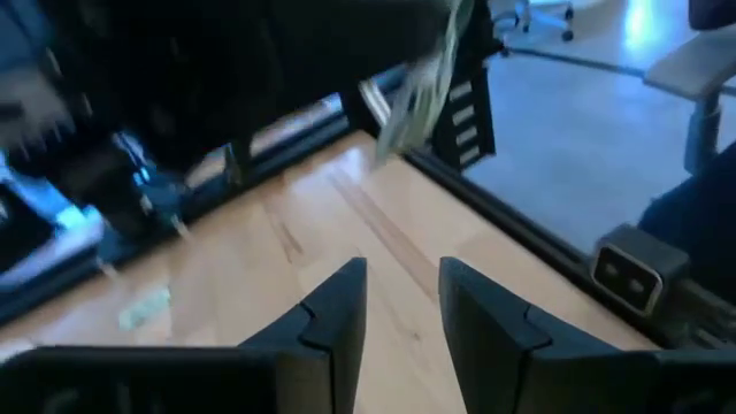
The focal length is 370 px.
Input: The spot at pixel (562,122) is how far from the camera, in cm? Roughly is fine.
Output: 156 centimetres
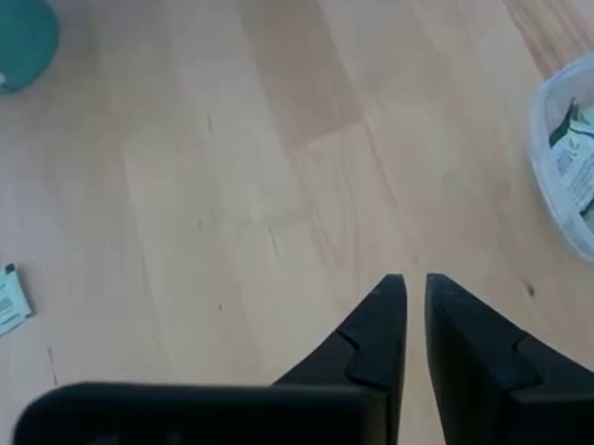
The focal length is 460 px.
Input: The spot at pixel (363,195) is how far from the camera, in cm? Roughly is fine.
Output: 24 centimetres
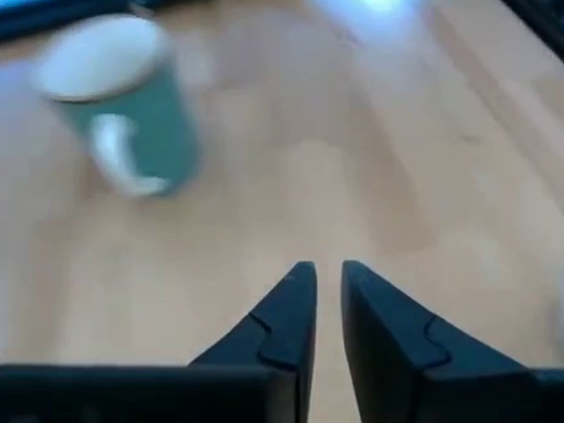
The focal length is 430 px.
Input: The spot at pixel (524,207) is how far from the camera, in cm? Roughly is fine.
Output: 31 centimetres
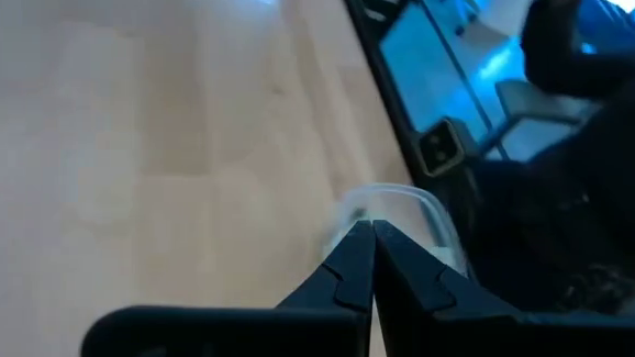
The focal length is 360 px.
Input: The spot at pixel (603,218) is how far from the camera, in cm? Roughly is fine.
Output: 59 centimetres
